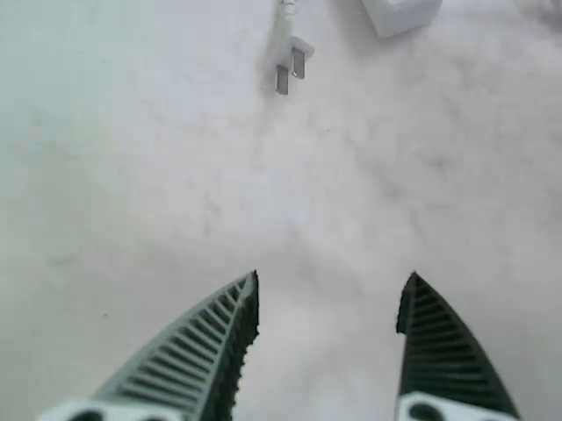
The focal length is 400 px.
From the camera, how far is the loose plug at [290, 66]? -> 181 mm
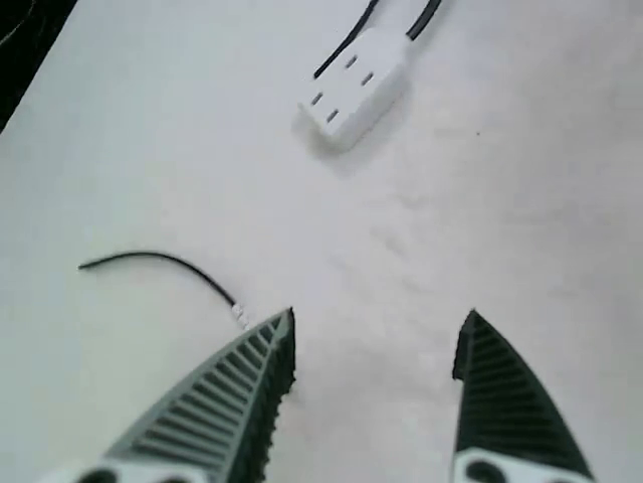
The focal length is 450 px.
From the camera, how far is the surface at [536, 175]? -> 192 mm
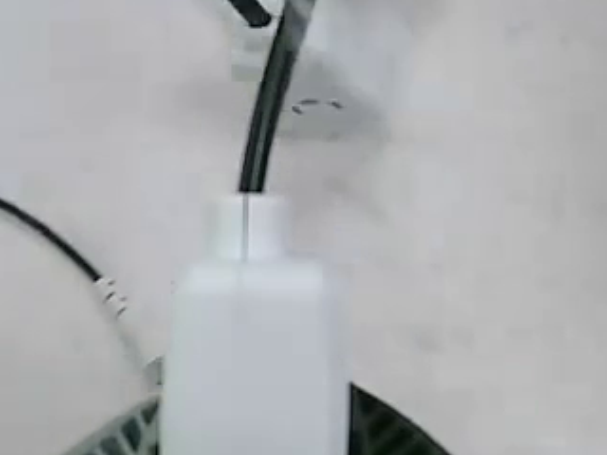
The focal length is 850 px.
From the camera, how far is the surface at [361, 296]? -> 258 mm
